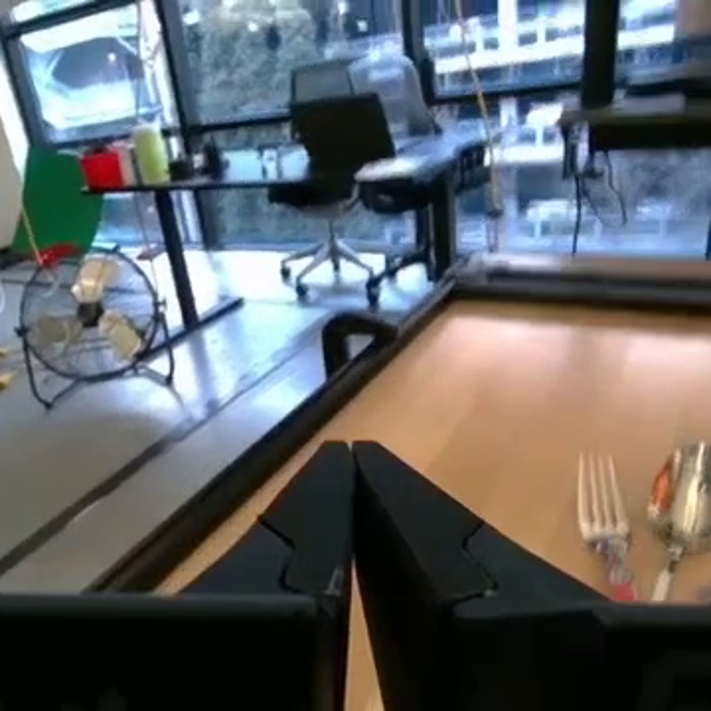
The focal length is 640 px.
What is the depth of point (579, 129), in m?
1.00
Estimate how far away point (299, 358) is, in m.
2.75
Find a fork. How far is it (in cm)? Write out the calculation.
Location: (599, 502)
Endpoints: (580, 533), (627, 523)
Apparent span = sqrt((627 - 580)^2 + (533 - 523)^2) = 48 px
True span: about 2.9 cm
Distance = focal length * true span / apparent span = 640 * 2.9 / 48 = 38.7 cm
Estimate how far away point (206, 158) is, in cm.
261.5
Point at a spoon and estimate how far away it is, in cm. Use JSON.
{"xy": [692, 494], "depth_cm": 35.9}
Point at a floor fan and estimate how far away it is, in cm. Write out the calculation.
Location: (93, 318)
Endpoints: (21, 339), (163, 311)
Apparent span = sqrt((163 - 21)^2 + (339 - 311)^2) = 145 px
True span: about 62.4 cm
Distance = focal length * true span / apparent span = 640 * 62.4 / 145 = 275.4 cm
